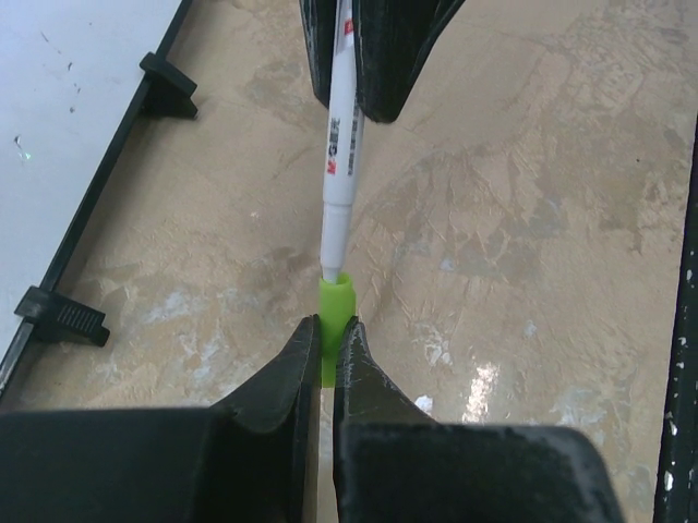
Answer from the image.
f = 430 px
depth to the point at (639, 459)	19 centimeters
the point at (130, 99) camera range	23 centimeters
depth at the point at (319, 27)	11 centimeters
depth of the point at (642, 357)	21 centimeters
